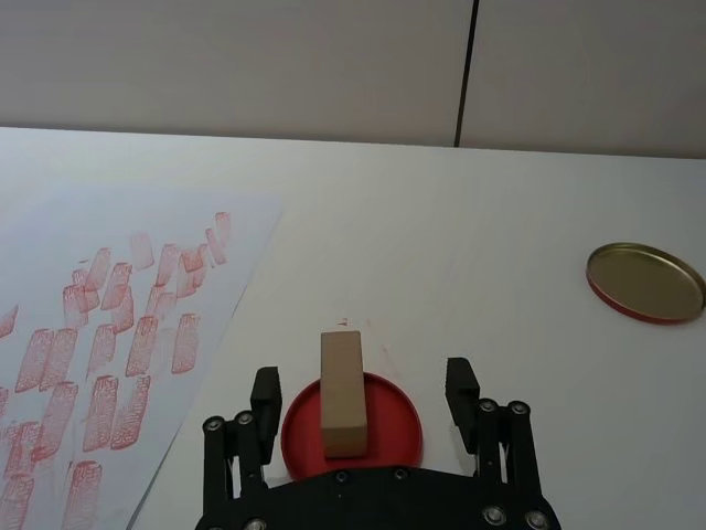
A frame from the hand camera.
<question>Compute the depth of the spot at pixel [249, 384] in camera coordinates.
Options: 231mm | 462mm</question>
<answer>231mm</answer>
<question>I want to know how far the stamp at [343, 393] is from the camera.
Options: 176mm | 339mm</question>
<answer>176mm</answer>
<question>At what distance from the camera does the spot at pixel [21, 133] appear?
Options: 424mm | 760mm</question>
<answer>424mm</answer>
<question>Give me the difference in range between the spot at pixel [598, 199] and the spot at pixel [103, 433], the first being farther.
Options: 57mm | 216mm | 419mm | 111mm</question>
<answer>111mm</answer>
<question>If I'm looking through this camera, how far away is the spot at pixel [120, 447]?
Options: 208mm | 125mm</question>
<answer>208mm</answer>
<question>Depth comparison between the spot at pixel [521, 269] and the spot at pixel [555, 110]: which is farther?
Options: the spot at pixel [555, 110] | the spot at pixel [521, 269]</question>
<answer>the spot at pixel [555, 110]</answer>
<question>Checking: how far is the stamp at [343, 393] from the spot at pixel [521, 269]?
Options: 161mm | 83mm | 42mm | 315mm</question>
<answer>161mm</answer>
